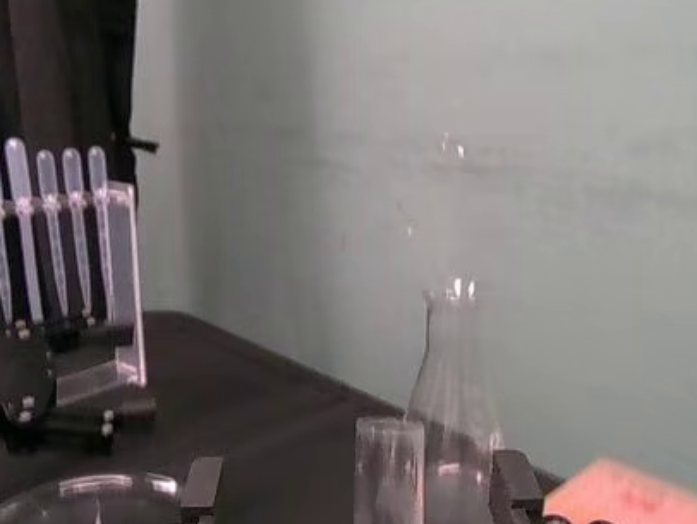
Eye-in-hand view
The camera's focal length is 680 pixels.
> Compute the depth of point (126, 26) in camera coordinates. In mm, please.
1118 mm or so.
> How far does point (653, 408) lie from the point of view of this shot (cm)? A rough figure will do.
I'd estimate 69 cm.
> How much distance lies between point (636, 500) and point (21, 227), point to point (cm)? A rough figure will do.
Just about 48 cm.
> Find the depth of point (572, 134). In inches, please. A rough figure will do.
The depth is 28 in.
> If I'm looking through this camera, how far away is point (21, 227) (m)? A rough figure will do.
It's about 0.54 m away.
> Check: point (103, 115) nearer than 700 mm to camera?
no
